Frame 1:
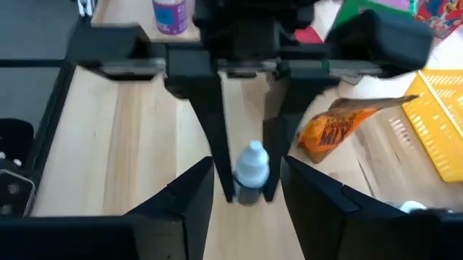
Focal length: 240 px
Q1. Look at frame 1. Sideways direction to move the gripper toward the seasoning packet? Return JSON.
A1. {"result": "right"}

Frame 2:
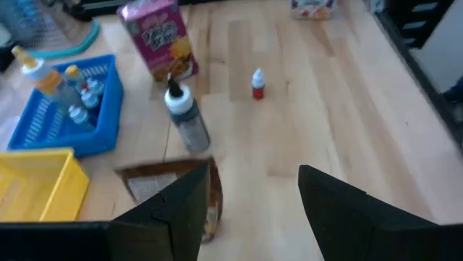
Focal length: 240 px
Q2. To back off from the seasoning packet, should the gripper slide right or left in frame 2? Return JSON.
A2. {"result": "right"}

